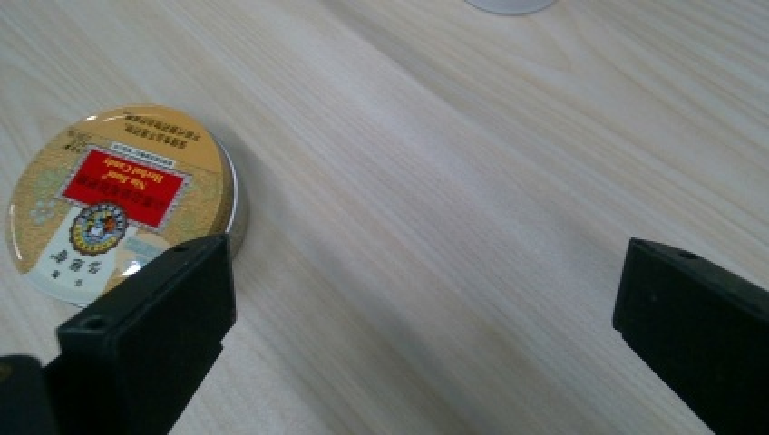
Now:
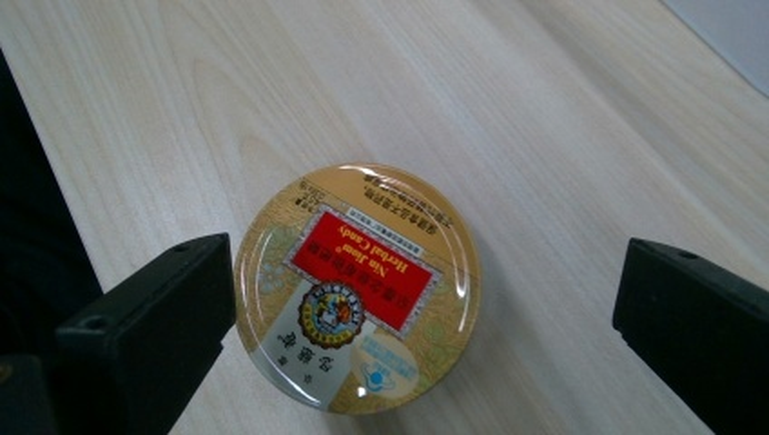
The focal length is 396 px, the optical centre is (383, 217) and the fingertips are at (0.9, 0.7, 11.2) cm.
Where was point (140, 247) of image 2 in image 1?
out of view
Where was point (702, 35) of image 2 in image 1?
out of view
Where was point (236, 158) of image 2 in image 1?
[37, 137]
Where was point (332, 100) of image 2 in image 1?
[124, 75]
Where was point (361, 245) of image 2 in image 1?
[124, 169]
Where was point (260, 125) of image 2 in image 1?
[58, 107]
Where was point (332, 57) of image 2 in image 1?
[121, 40]
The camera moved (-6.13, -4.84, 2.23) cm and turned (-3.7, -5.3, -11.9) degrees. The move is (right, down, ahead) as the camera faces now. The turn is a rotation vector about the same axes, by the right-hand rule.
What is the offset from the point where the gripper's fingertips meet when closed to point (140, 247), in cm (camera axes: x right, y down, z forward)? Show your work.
Same point in image 1: out of view, so can't triangulate
Estimated depth ≈ 14.0 cm
Right of the camera = (x − centre x) × depth ÷ focal length = (140 − 383) × 14.0 ÷ 396 = -8.6 cm
Down from the camera = (y − centre y) × depth ÷ focal length = (247 − 217) × 14.0 ÷ 396 = 1.1 cm
Offset = (right, down, depth) − fingertips = (-8.6, 1.1, 14.0) − (0.9, 0.7, 11.2) = (-9.5, 0.4, 2.8) cm
Between the fingers? no
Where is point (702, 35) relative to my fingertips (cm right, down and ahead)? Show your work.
Same point in image 1: out of view, so can't triangulate
Estimated depth ≈ 15.2 cm
Right of the camera ≈ 12.4 cm
Down from the camera ≈ -7.1 cm
Offset = (right, down, depth) − fingertips = (12.4, -7.1, 15.2) − (0.9, 0.7, 11.2) = (11.5, -7.8, 4.0) cm
Between the fingers? no
